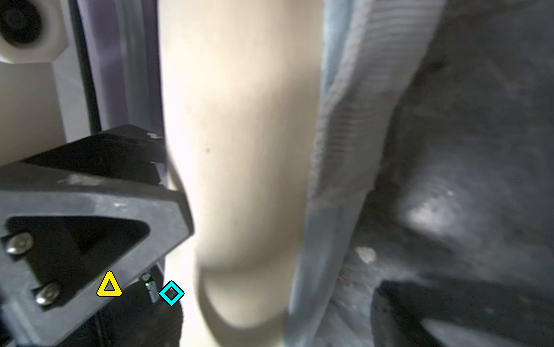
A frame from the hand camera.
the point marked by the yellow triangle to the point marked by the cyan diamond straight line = 3 centimeters
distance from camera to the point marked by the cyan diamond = 9 centimeters
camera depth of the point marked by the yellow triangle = 11 centimeters
